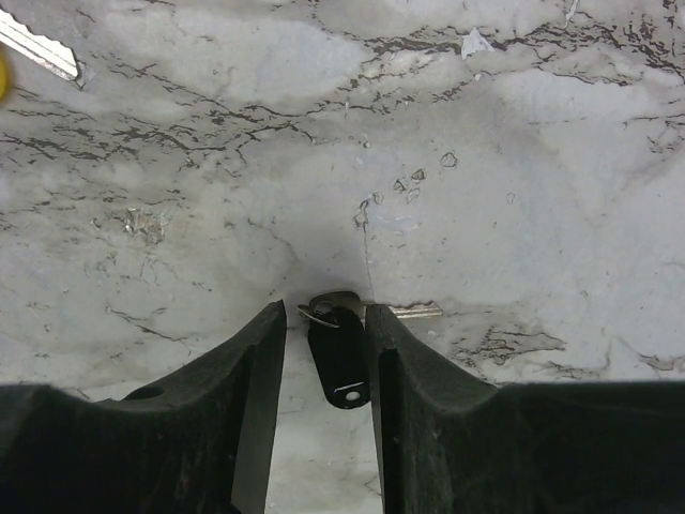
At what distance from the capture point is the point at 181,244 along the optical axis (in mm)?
145

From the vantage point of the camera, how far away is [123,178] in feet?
0.44

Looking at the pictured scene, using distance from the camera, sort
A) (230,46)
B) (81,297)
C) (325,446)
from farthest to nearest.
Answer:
(325,446) > (81,297) > (230,46)

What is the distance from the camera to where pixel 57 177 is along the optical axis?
0.13m

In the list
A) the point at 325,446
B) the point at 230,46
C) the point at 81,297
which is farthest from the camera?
the point at 325,446

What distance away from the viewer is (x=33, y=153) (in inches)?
5.09

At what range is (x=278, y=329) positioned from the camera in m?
0.13

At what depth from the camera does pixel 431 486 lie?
6.3cm

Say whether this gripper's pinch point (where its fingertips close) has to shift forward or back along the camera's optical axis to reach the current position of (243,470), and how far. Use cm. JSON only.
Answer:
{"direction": "back", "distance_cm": 6.4}

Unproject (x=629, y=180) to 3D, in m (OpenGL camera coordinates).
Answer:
(0.109, 0.030, -0.159)

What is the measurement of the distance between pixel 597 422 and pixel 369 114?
122 millimetres

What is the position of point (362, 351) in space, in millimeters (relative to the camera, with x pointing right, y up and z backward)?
(7, -36, -165)

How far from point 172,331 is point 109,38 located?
98mm

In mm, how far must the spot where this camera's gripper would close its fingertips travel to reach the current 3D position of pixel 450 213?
57

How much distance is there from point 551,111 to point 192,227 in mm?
131

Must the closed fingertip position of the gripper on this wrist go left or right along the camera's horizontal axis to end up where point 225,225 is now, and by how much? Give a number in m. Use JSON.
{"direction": "left", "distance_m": 0.034}

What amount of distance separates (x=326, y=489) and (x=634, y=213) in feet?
0.58

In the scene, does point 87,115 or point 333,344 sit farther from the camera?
point 333,344

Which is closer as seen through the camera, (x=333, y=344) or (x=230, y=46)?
(x=230, y=46)

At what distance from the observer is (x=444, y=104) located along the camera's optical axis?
5.51 inches

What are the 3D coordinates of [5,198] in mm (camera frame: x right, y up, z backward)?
(-108, 19, -133)

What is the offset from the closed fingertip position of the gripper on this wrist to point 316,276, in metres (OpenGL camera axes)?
(-0.004, 0.012, -0.007)

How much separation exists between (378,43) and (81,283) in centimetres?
12.8

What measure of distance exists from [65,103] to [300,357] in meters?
0.12

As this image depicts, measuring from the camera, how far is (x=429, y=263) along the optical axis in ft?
0.53

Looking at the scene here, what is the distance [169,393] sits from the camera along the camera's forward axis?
71 millimetres

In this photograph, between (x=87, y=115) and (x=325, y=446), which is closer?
(x=87, y=115)
